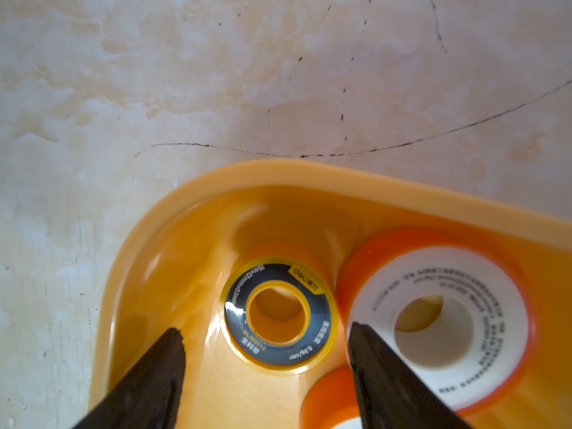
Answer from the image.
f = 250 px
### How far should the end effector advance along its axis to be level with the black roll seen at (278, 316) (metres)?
Around 0.017 m to go.

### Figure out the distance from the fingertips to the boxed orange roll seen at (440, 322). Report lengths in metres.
0.077 m, roughly.

